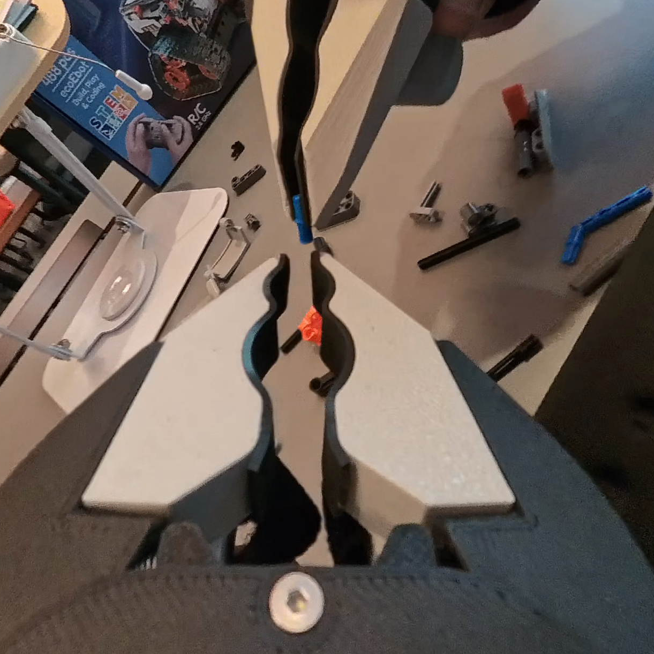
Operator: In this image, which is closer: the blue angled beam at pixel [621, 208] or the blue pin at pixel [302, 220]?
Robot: The blue pin
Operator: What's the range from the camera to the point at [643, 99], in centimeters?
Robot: 18.7 centimeters
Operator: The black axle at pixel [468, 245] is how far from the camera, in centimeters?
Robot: 20.0 centimeters
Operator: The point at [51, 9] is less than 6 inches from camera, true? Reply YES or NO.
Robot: NO
